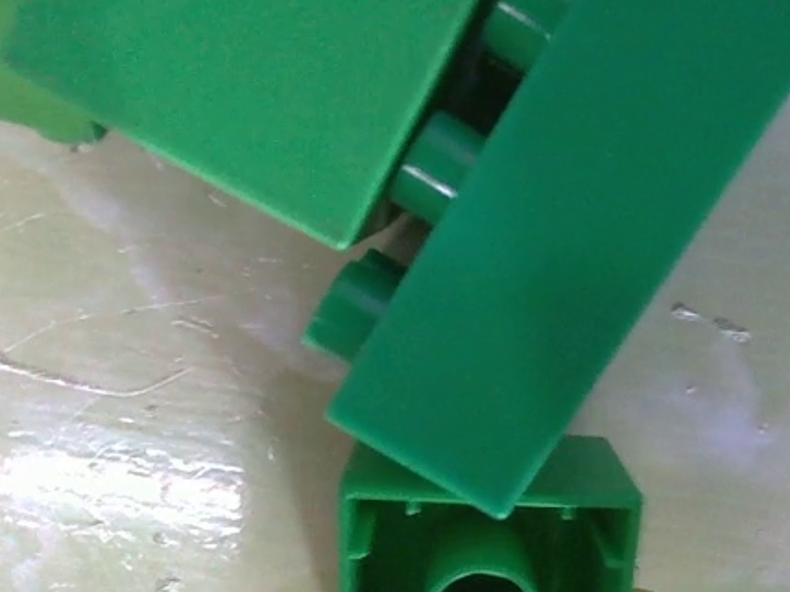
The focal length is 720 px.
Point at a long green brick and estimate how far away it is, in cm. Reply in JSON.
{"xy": [707, 4], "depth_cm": 5.6}
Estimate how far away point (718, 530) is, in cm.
10.0
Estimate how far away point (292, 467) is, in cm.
9.8
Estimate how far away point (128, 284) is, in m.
0.092
